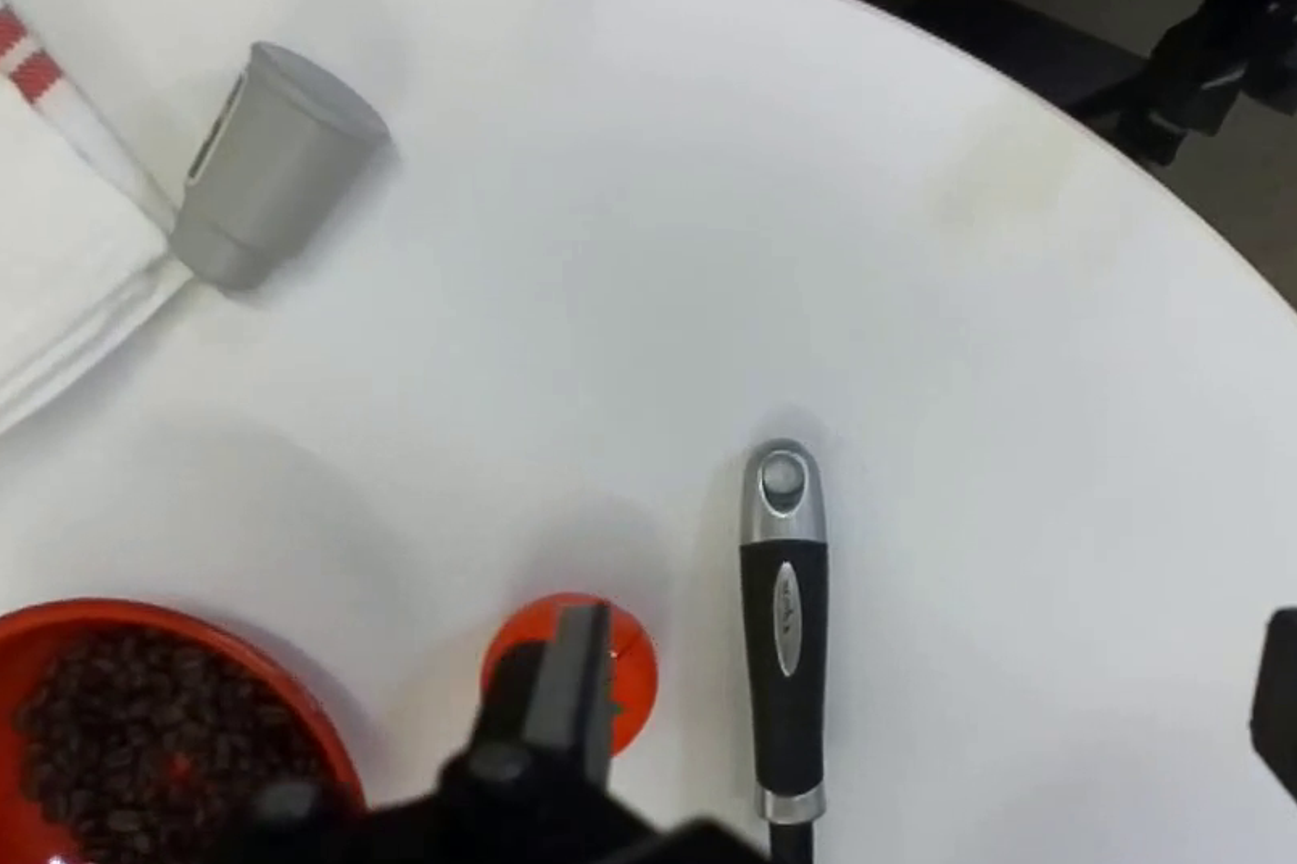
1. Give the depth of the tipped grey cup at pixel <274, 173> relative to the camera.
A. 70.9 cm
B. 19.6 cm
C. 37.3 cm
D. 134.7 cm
C
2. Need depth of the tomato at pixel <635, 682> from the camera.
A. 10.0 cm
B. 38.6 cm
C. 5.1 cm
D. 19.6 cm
B
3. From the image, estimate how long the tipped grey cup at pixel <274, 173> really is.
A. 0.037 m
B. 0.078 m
B
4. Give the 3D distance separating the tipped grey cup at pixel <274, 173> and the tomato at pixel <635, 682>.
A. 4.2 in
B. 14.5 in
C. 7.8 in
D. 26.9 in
C
